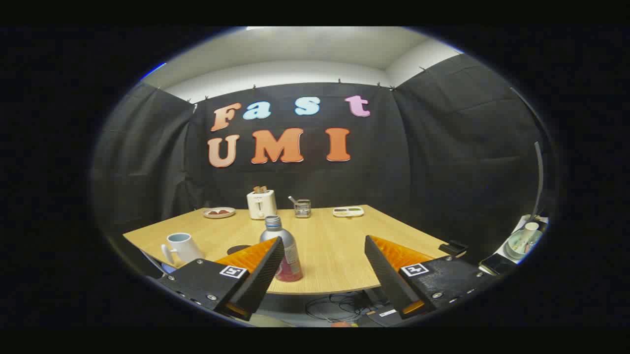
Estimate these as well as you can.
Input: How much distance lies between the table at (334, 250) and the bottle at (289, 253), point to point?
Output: 216 millimeters
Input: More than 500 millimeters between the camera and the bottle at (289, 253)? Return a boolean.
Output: false
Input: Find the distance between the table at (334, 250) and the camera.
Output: 422 millimeters
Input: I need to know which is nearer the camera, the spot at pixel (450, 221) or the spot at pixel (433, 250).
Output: the spot at pixel (433, 250)
